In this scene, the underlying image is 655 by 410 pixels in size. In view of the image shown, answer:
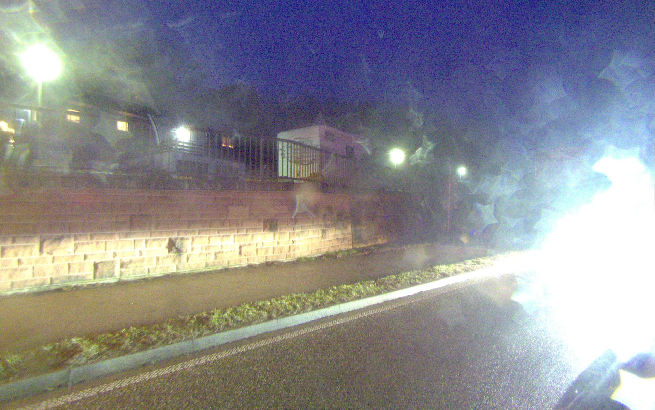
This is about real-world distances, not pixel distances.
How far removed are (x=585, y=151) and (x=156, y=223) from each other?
27072 mm

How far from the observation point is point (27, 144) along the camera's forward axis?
1537 centimetres

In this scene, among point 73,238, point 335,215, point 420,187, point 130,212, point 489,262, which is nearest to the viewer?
point 73,238

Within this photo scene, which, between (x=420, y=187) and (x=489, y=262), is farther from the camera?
(x=420, y=187)

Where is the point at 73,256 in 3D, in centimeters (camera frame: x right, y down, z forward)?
(-394, 84, 534)

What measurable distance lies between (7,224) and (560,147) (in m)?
29.0

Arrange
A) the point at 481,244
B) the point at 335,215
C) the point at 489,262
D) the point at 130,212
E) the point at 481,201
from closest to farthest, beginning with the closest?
the point at 130,212 → the point at 489,262 → the point at 335,215 → the point at 481,244 → the point at 481,201

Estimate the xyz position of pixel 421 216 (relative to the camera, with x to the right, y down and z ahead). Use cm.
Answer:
(503, 74, 1737)

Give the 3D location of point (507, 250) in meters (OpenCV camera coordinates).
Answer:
(5.53, 1.42, 10.15)

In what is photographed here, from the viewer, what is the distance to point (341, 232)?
9.98 meters

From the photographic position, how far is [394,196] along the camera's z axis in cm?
1435

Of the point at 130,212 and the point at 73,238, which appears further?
the point at 130,212

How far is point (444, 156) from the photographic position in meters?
36.9

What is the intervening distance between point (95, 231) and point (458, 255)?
8.14 m

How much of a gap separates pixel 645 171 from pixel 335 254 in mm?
76174

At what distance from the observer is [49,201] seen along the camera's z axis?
204 inches

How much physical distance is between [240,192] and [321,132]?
715 cm

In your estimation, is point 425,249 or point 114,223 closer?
point 114,223

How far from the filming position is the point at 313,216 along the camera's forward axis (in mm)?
8689

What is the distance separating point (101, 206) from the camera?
18.4 ft

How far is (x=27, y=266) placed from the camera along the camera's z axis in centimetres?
498

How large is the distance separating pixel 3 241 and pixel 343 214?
737 centimetres

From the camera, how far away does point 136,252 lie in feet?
19.4
